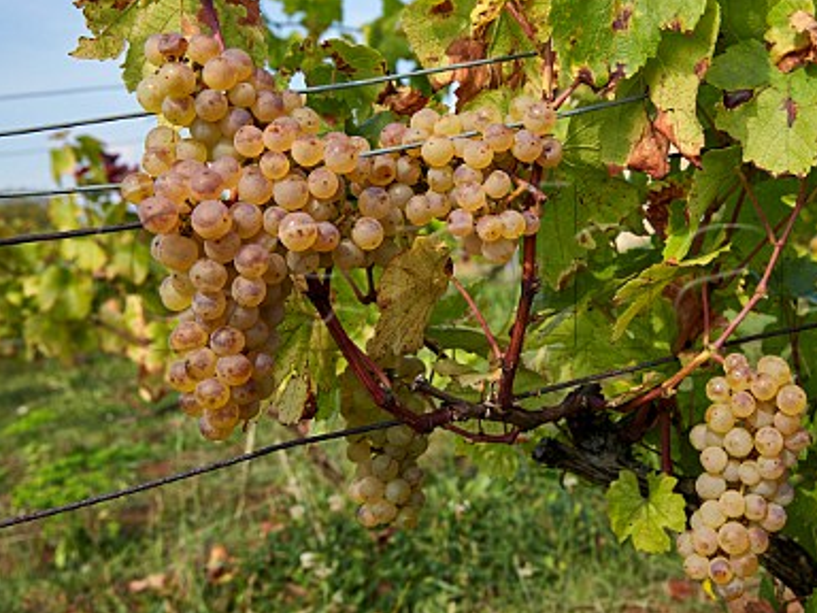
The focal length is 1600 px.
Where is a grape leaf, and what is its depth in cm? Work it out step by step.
Position in the image: (579, 203)
Opposite edges: (558, 288), (601, 118)
Apparent size = √((601 − 558)² + (288 − 118)²) = 175 px
Real size ≈ 8.2 cm
Depth = focal length × real size ÷ apparent size = 1600 × 8.2 ÷ 175 = 75.0 cm
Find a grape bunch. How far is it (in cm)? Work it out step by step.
Position in the image: (301, 205)
Opposite edges: (152, 247), (552, 137)
Apparent size = √((552 − 152)² + (247 − 137)²) = 415 px
Real size ≈ 16.5 cm
Depth = focal length × real size ÷ apparent size = 1600 × 16.5 ÷ 415 = 63.6 cm
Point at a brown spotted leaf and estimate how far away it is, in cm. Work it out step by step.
Position in the image: (684, 81)
Opposite edges: (681, 154), (711, 3)
Apparent size = √((711 − 681)² + (154 − 3)²) = 154 px
Real size ≈ 6.4 cm
Depth = focal length × real size ÷ apparent size = 1600 × 6.4 ÷ 154 = 66.5 cm
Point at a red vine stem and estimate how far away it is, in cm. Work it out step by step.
Position in the image: (522, 311)
Opposite edges: (505, 407), (541, 169)
Apparent size = √((541 − 505)² + (407 − 169)²) = 241 px
Real size ≈ 10.3 cm
Depth = focal length × real size ÷ apparent size = 1600 × 10.3 ÷ 241 = 68.4 cm
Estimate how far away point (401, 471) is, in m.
0.797
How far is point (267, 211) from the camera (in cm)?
62.7
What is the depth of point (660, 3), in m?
0.633
